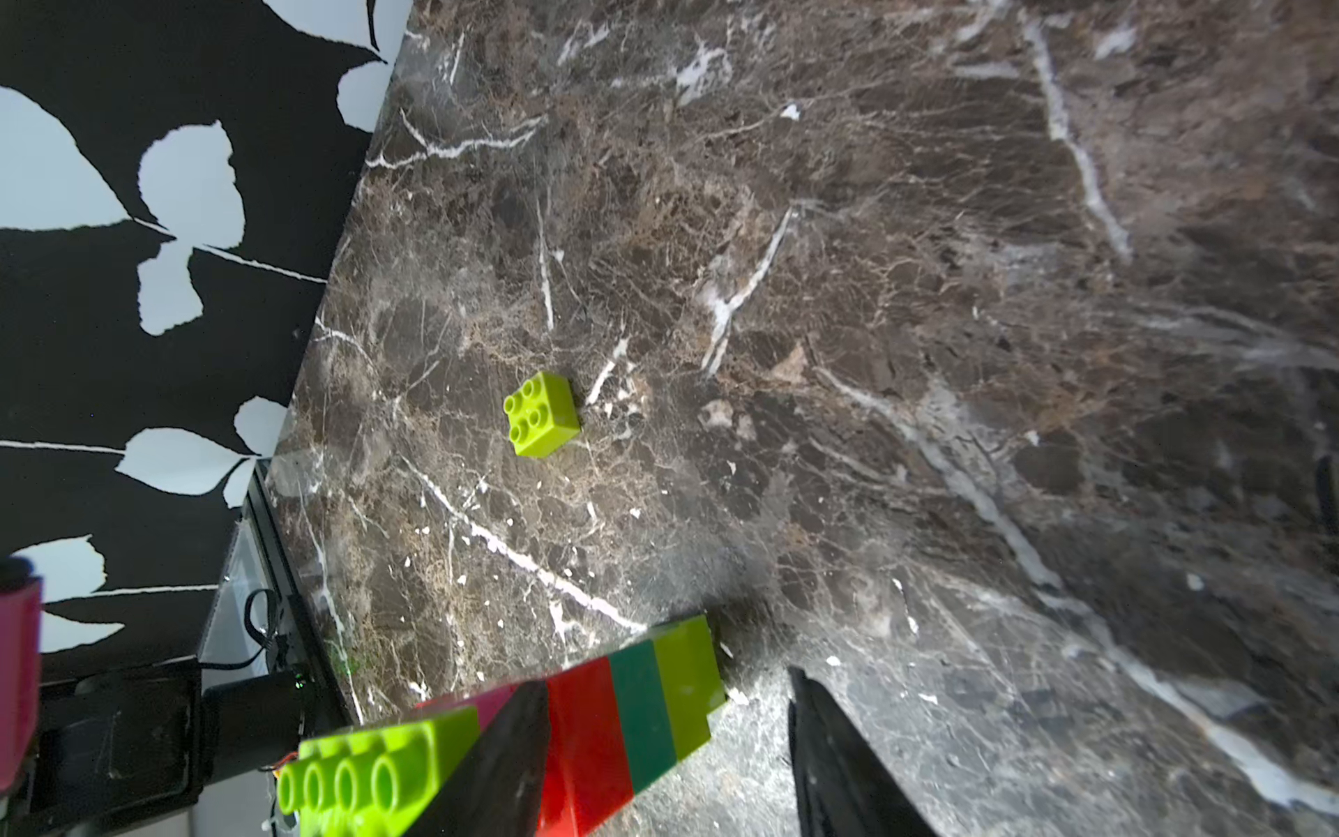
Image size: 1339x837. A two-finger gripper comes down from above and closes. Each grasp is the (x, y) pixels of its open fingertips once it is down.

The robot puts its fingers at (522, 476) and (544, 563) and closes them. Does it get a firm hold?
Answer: No

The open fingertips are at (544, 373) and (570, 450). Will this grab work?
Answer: Yes

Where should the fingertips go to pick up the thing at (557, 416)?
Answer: [[545, 350], [587, 461]]

